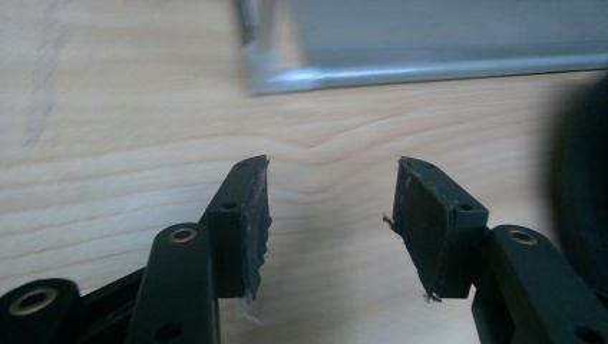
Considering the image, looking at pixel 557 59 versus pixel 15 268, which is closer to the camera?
pixel 15 268

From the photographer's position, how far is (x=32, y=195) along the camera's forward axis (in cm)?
11.6

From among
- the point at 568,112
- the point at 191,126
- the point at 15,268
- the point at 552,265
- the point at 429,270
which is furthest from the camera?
the point at 568,112

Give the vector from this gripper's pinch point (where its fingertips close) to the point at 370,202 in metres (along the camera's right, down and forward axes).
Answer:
(0.019, 0.006, 0.023)

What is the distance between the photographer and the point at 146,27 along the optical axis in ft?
0.537

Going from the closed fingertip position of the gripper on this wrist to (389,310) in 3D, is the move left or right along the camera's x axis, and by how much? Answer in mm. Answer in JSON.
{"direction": "right", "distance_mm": 22}

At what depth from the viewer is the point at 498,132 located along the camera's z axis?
0.168 meters

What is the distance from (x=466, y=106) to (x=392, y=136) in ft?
0.177

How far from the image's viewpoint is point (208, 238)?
0.069 m

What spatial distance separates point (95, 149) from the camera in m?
0.128

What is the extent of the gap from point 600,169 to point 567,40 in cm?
10.6

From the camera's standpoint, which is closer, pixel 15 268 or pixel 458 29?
pixel 15 268

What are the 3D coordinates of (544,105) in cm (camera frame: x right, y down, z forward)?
(14.3, -4.0, 18.4)

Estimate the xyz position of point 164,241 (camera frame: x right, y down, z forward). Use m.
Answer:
(-0.031, 0.015, 0.068)

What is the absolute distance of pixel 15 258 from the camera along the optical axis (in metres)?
0.105

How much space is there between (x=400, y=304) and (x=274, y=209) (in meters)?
0.061

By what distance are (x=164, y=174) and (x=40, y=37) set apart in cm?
9.9

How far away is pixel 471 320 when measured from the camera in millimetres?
120

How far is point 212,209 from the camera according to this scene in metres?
0.074

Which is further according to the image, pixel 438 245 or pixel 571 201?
pixel 571 201

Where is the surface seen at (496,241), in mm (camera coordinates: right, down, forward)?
(42, 15, 68)

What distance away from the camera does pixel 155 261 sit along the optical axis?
62 millimetres

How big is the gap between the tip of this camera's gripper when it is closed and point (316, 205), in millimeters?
20

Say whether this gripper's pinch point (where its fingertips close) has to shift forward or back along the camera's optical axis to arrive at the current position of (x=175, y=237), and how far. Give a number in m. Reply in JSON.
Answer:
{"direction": "back", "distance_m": 0.043}

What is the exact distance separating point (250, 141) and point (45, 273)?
8.8 cm

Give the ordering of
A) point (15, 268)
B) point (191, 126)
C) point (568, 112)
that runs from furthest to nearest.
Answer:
1. point (568, 112)
2. point (191, 126)
3. point (15, 268)

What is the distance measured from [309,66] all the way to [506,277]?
0.137 m
